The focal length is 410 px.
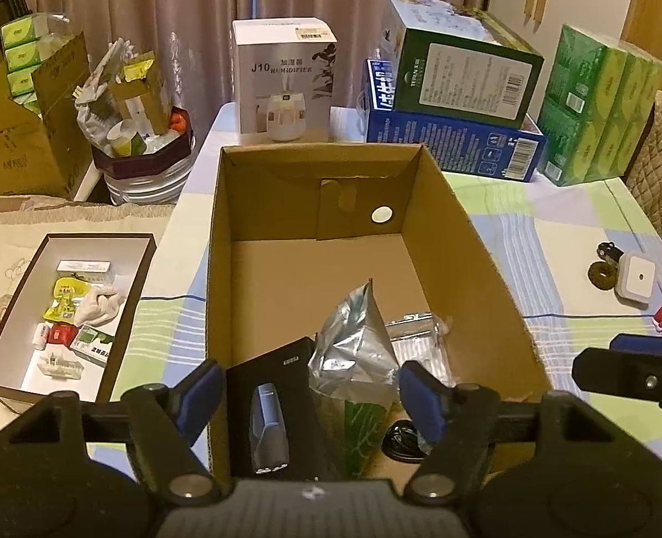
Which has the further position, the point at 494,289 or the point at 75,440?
the point at 494,289

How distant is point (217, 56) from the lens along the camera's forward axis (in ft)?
4.645

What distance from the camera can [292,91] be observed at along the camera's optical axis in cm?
53.1

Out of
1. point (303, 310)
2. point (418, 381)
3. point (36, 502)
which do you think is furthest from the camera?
point (303, 310)

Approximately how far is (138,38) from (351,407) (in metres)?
1.671

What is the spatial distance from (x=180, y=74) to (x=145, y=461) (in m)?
1.686

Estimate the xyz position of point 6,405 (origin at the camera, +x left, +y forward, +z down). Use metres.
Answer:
(0.547, 0.509, 0.234)

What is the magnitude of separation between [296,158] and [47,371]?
580 mm

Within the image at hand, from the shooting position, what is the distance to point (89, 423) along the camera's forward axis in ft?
0.262

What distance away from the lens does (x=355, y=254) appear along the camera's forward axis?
0.478 m

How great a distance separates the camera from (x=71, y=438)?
0.067m

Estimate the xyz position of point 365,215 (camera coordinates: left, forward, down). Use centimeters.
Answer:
(-4.0, 47.4, -6.1)

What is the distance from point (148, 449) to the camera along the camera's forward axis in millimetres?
68

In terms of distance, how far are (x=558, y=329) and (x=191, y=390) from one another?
17.43 inches

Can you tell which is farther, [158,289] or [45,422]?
[158,289]

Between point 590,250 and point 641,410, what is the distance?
0.846ft

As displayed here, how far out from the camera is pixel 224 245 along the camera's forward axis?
380 mm

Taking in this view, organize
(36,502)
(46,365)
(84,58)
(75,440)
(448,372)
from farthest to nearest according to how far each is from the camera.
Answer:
(84,58), (46,365), (448,372), (75,440), (36,502)

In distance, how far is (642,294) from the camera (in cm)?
44.1

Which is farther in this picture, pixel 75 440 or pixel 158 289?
pixel 158 289

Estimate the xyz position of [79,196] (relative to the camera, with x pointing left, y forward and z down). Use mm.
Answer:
(713, 1002, -208)

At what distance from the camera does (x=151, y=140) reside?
1.004 metres

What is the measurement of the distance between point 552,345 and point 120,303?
2.269 feet
